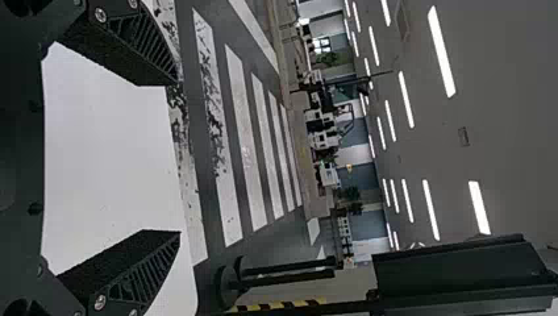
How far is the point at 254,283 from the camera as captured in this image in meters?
2.236

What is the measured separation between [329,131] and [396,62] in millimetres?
3735

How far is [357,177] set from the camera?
14.761m

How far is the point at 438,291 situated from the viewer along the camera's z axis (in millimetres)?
1319

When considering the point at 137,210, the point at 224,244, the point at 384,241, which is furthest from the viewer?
the point at 384,241

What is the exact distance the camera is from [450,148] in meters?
4.276

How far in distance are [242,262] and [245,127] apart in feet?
5.405

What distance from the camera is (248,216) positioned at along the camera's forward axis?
10.245 feet

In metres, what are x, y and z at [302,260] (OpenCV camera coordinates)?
(0.350, 1.949, 5.384)

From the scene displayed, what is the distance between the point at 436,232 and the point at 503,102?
372.7cm

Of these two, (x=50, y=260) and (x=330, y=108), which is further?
(x=330, y=108)

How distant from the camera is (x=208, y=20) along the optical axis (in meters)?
3.054

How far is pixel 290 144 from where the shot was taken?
6.393m

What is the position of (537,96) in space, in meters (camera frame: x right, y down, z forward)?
(2.041, -0.482, 2.278)

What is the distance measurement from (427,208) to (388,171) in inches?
180.83

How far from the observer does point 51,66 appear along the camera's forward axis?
16.10 inches

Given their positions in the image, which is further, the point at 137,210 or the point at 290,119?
the point at 290,119

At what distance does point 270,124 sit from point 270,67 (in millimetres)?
1617

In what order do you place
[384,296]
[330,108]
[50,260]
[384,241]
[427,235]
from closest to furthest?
1. [50,260]
2. [384,296]
3. [427,235]
4. [330,108]
5. [384,241]

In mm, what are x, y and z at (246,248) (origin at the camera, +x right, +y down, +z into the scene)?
(-373, 930, 2902)

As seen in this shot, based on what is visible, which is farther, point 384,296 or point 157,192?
point 384,296

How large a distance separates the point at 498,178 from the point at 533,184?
566mm

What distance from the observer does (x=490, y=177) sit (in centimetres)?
324.1
